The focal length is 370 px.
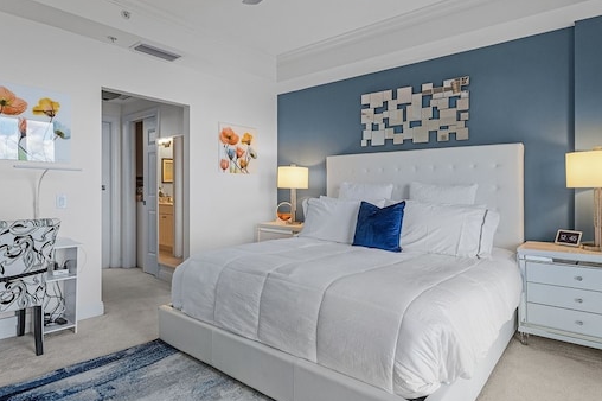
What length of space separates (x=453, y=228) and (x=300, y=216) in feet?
8.36

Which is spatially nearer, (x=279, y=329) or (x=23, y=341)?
(x=279, y=329)

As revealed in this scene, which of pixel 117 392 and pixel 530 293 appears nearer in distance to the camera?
pixel 117 392

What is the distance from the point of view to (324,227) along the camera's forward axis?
351cm

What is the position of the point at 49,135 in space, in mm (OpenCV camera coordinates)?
(-2149, -553, 3268)

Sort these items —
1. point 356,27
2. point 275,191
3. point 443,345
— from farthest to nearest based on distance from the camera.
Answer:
point 275,191
point 356,27
point 443,345

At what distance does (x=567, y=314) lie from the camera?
249 cm

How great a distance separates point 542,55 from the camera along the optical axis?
124 inches

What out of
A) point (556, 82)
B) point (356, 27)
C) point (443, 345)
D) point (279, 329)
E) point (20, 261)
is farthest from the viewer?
point (356, 27)

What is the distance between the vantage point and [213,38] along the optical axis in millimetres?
4114

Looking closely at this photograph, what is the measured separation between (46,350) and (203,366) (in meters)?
1.26

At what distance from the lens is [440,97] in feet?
12.2

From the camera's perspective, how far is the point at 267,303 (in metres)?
2.09

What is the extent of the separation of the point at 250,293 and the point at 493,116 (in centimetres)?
280

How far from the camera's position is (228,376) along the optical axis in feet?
7.61

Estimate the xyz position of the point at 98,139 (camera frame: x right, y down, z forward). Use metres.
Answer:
(-1.91, -0.58, 3.59)

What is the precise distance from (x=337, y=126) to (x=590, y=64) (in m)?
2.59

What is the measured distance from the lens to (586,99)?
2.86m

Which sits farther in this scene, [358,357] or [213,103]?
[213,103]

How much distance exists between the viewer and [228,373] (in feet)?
7.43

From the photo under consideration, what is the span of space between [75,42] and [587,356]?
4.86 meters

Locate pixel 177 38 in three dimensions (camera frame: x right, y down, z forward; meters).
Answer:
(-1.23, -1.62, 3.76)

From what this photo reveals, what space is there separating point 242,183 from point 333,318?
3.33 meters
